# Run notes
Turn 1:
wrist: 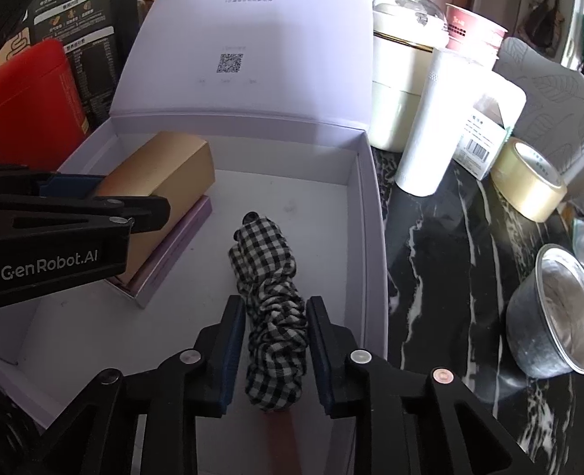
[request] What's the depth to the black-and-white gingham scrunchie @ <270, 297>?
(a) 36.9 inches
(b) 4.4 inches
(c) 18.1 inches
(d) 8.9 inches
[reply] b
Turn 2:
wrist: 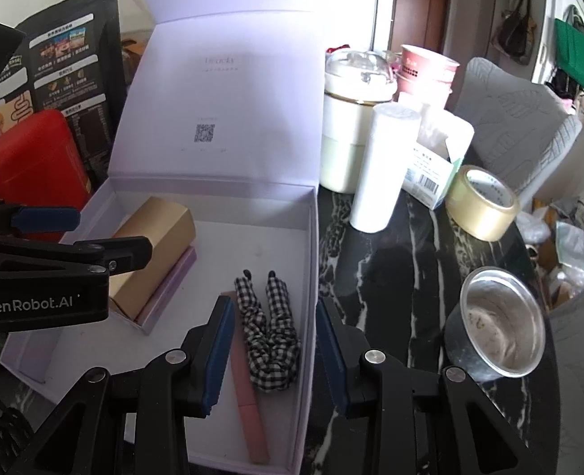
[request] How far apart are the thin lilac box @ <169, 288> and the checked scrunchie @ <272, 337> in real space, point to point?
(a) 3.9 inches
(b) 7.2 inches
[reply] a
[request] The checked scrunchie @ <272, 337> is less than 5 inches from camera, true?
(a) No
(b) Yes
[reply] a
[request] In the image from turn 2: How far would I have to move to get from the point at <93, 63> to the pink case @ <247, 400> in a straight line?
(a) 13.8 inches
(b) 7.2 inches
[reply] a
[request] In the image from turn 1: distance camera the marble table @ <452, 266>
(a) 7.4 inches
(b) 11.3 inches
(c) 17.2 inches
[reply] a
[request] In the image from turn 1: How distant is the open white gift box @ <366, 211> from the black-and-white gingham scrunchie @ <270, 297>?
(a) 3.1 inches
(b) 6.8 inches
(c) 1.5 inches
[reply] a
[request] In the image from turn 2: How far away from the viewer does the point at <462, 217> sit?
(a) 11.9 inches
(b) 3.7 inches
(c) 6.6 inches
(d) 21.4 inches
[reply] a
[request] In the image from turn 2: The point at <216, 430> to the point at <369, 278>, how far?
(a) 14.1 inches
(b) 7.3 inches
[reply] b
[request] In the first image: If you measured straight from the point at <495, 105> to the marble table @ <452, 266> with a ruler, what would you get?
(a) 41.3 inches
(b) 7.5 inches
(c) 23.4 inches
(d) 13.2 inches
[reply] b
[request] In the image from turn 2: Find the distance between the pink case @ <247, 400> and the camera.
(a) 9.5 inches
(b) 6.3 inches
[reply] b
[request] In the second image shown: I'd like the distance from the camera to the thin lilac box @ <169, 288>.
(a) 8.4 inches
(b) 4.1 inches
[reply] a
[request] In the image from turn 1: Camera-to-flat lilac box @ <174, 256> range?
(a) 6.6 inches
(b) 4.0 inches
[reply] a
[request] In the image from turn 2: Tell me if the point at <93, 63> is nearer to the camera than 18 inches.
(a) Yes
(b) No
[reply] a
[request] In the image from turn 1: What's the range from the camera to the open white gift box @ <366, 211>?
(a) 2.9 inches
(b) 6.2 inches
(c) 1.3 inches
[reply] b
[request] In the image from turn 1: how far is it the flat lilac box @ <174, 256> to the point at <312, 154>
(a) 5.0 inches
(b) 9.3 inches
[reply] a
